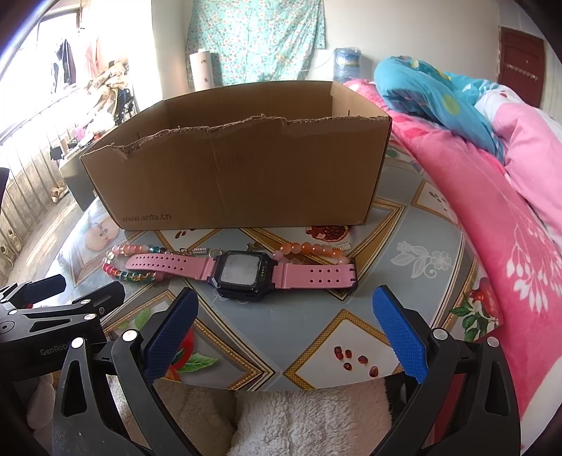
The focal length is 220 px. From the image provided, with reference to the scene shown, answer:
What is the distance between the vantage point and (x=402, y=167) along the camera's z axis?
0.268m

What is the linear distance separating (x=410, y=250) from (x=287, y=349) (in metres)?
0.141

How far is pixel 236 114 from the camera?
29.7cm

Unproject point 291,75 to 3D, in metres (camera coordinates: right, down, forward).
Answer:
(0.035, -1.434, 1.624)

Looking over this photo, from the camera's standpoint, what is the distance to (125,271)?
18.1 centimetres

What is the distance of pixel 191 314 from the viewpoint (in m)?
0.096

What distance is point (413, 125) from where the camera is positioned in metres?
0.369

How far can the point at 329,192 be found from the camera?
0.599 feet

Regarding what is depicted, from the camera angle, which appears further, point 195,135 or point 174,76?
point 174,76

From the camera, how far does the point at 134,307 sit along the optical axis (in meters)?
0.153

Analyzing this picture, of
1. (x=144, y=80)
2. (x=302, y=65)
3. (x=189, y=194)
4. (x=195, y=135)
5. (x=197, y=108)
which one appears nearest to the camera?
(x=195, y=135)

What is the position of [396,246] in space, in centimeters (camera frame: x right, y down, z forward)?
(10.4, 1.6, 18.7)

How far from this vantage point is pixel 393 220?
0.210 metres

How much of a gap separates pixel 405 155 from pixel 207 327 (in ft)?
1.141

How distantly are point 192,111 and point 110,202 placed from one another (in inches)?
7.75

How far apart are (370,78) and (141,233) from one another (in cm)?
219.1

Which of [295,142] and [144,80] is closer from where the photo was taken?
[295,142]
